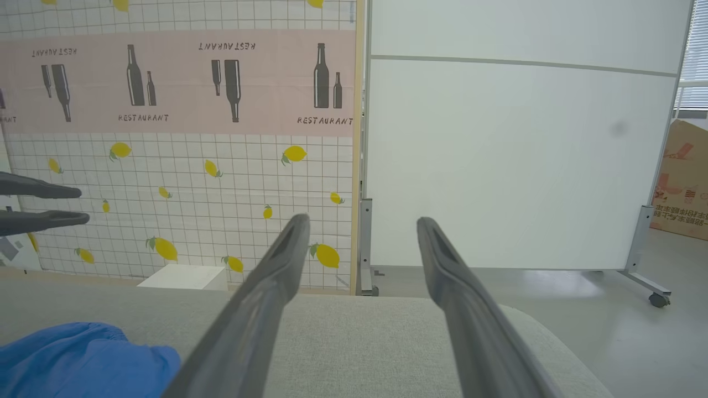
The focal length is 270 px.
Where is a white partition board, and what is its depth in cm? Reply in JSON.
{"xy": [515, 148], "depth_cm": 105.3}
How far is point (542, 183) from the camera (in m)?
1.083
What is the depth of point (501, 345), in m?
0.061
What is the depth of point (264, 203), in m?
0.924
